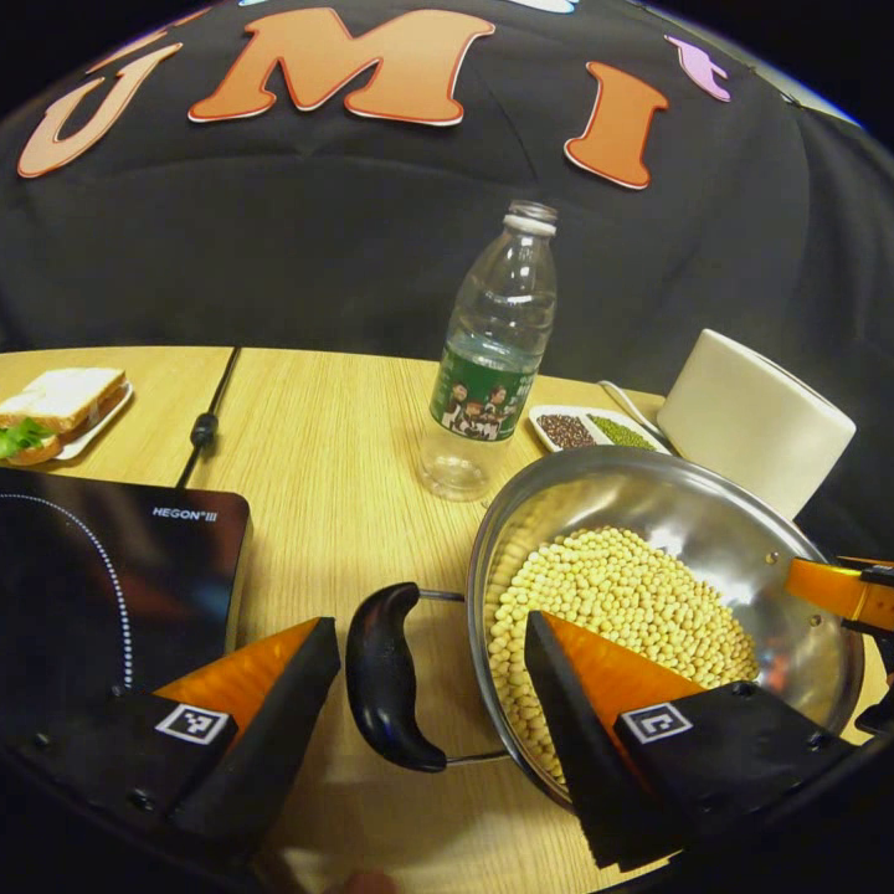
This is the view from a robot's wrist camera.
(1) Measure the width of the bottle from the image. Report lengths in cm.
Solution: About 6.1 centimeters across.
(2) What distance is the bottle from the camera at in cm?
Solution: The camera is 21.2 centimeters from the bottle.
